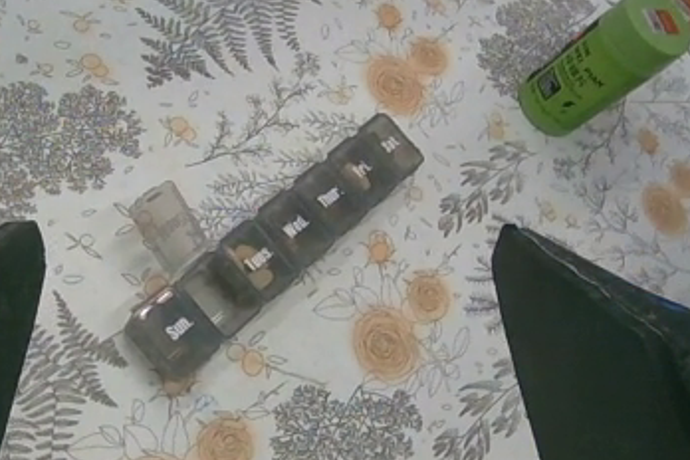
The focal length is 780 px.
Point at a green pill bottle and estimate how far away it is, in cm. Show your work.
Position in the image: (651, 28)
Edges: (587, 26), (636, 86)
Size in the image = √((636 - 587)² + (86 - 26)²) = 77 px
Real size ≈ 4.8 cm
Depth = focal length × real size / size in the image = 780 × 4.8 / 77 = 48.6 cm
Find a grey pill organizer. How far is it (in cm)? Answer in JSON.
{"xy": [223, 286], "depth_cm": 37.6}
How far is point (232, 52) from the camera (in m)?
0.47
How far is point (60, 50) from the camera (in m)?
0.43
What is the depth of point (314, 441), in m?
0.38
